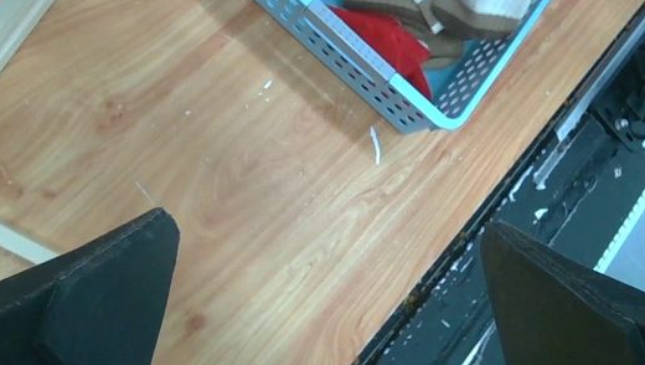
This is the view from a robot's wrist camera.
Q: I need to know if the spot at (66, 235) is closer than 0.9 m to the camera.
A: yes
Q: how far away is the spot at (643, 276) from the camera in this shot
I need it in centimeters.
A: about 54.6 cm
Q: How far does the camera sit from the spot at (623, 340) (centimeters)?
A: about 7.7 cm
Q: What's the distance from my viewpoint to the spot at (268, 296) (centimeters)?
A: about 42.6 cm
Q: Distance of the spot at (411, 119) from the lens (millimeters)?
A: about 442 mm
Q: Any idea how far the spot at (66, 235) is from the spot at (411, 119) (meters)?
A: about 0.278 m
